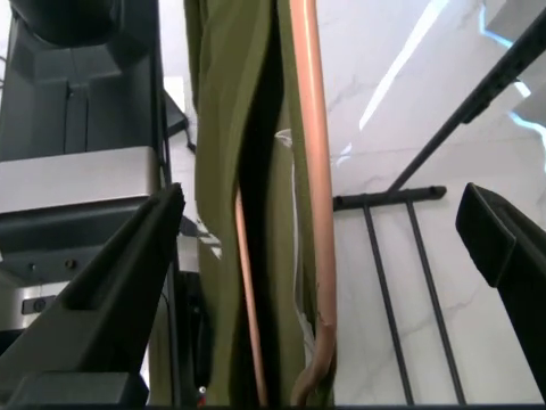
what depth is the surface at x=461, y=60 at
Around 135cm.
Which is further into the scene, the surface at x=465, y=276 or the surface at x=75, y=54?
That would be the surface at x=465, y=276.
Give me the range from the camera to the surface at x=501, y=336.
Approximately 101cm.
